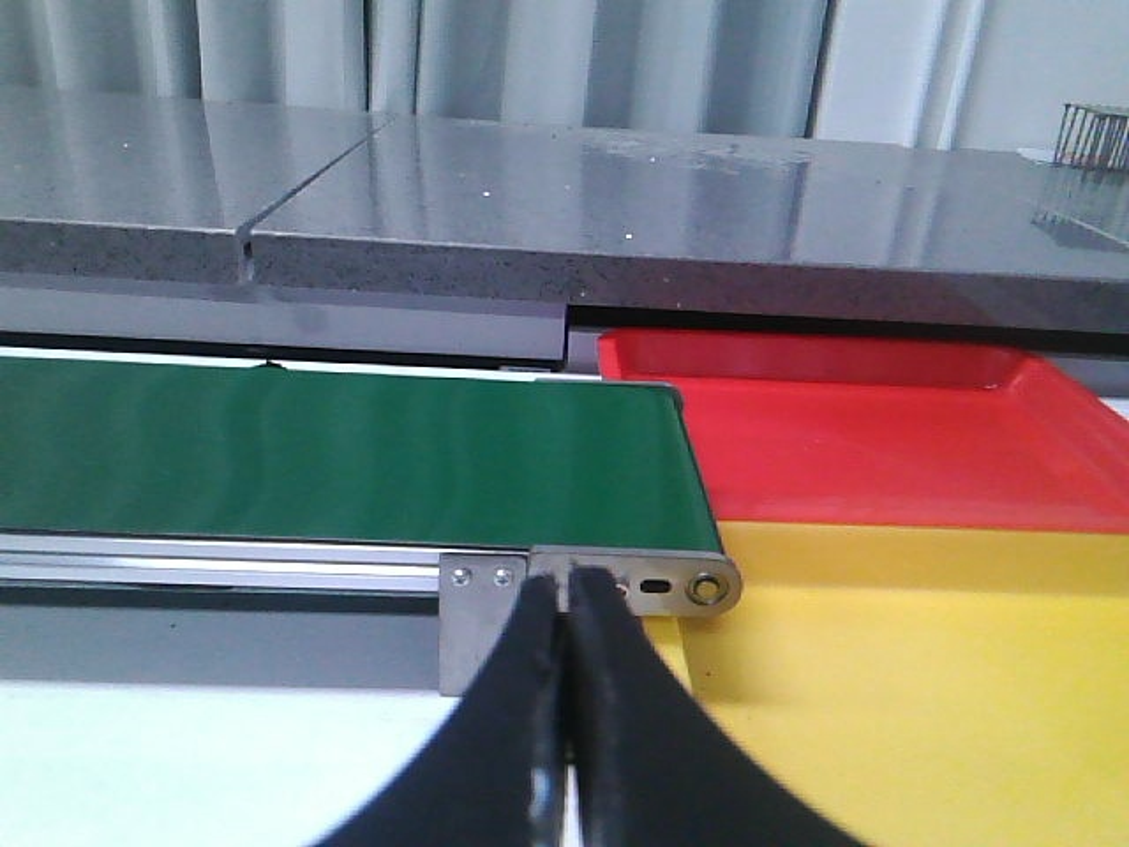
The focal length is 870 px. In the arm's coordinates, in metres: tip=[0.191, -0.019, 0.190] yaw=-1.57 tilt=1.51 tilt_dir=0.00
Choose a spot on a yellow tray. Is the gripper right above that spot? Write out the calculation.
Yellow tray: at (927, 680)
Going straight down, the gripper lands: below the image
Gap right in the image: about 0.156 m
Gap up in the image: about 0.195 m
Image right, in the arm's axes = (cos(yaw), sin(yaw)) = (cos(-1.57), sin(-1.57)) = (0.001, -1.000)
Image up, in the arm's axes = (-sin(yaw), cos(yaw)) = (1.000, 0.001)
Move = gap right * image right + gap up * image up = 0.156 * (0.001, -1.000) + 0.195 * (1.000, 0.001) = (0.195, -0.156) m
Target = tip + move = (0.191, -0.019) + (0.195, -0.156) = (0.386, -0.175) m
Length of the move = sqrt(0.195^2 + (-0.156)^2) = 0.250 m
Lined up (within 0.02 m)? 0.250 >= 0.02, so no
